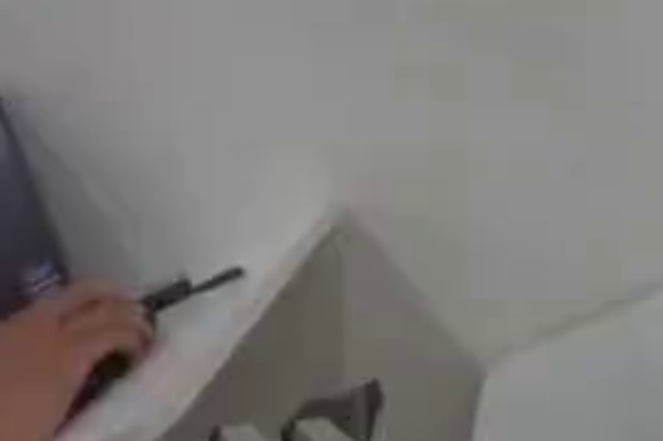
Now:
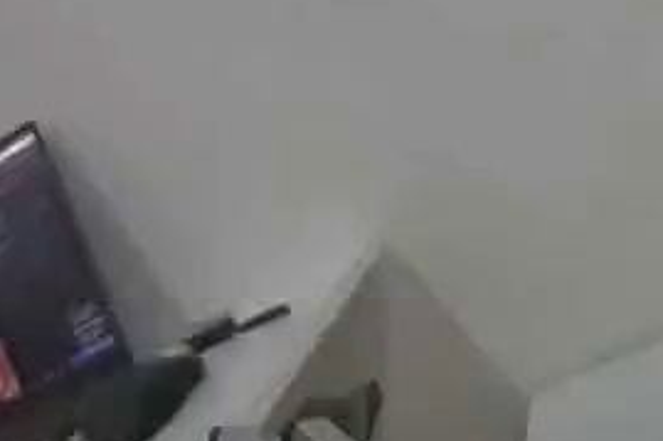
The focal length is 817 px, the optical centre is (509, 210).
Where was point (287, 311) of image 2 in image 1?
[242, 274]
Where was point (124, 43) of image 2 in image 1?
[82, 0]
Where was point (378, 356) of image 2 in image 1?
[334, 320]
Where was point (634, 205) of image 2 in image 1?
[591, 178]
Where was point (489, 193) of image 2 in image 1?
[448, 162]
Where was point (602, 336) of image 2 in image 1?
[557, 306]
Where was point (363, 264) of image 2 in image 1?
[320, 229]
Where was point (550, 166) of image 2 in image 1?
[509, 136]
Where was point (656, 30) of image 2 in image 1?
[617, 4]
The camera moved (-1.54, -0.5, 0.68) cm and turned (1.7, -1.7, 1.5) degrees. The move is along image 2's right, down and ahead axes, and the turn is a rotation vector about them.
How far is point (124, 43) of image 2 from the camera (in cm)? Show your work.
In image 1: (82, 0)
Lens distortion: small
With the camera's turn undone = (82, 0) rotated by (-1.7, 1.7, -1.5) degrees = (110, 39)
Shift in x = 110 - 124 = -14 px
Pixels from centre = 110 - 509 = -399 px
Depth = (focal length * move right - pixels from centre * move ahead) / shift = (817 * (-1.54) - (-399) * 0.68) / (-14) = (-1258.18 - (-271.32)) / (-14) = -986.86 / (-14) = 70.5 cm
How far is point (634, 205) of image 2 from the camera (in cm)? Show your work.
In image 1: (591, 178)
Lens distortion: small
With the camera's turn undone = (591, 178) rotated by (-1.7, 1.7, -1.5) degrees = (615, 200)
Shift in x = 615 - 634 = -19 px
Pixels from centre = 615 - 509 = 106 px
Depth = (focal length * move right - pixels from centre * move ahead) / shift = (817 * (-1.54) - 106 * 0.68) / (-19) = (-1258.18 - 72.08) / (-19) = -1330.26 / (-19) = 70.0 cm
